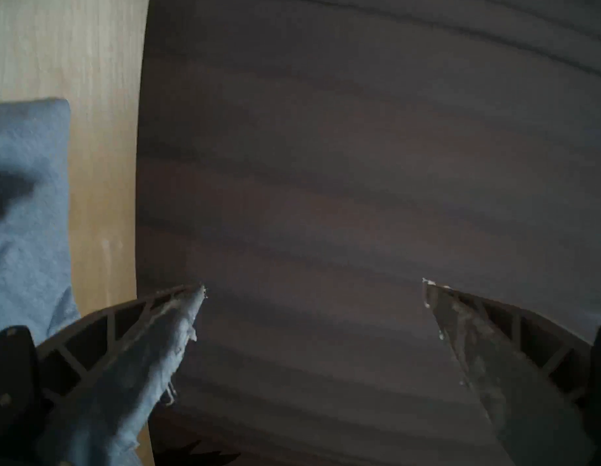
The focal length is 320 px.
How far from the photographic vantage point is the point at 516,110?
2.178 feet

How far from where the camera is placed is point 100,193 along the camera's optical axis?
292 mm

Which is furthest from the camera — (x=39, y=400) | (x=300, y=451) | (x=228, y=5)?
(x=300, y=451)

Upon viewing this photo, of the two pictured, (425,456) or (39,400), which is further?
(425,456)

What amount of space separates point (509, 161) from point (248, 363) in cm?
98.6

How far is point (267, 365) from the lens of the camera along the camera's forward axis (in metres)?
1.06

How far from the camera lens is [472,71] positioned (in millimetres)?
656

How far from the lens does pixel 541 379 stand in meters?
0.06

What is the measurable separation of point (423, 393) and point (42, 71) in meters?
1.16

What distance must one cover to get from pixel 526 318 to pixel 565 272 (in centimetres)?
96.5

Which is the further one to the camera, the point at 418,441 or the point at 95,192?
the point at 418,441

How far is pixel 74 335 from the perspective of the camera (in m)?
0.07

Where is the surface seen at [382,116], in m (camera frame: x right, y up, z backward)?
(0.197, 0.280, -0.736)

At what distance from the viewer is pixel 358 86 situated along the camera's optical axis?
723mm

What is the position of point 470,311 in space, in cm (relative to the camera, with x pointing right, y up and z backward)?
(4.8, -2.3, -8.7)

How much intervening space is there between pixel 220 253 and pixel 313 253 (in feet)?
0.93

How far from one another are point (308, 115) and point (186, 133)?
1.138 feet

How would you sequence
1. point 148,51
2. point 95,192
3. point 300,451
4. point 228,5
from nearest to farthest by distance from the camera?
point 95,192 → point 228,5 → point 148,51 → point 300,451

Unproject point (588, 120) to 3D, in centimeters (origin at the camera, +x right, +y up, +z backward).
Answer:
(69.9, 26.4, -62.9)

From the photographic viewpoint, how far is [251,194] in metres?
0.88

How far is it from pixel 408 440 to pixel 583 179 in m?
1.00

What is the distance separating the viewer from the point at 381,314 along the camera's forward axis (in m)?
0.91

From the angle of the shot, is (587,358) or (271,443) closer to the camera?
(587,358)
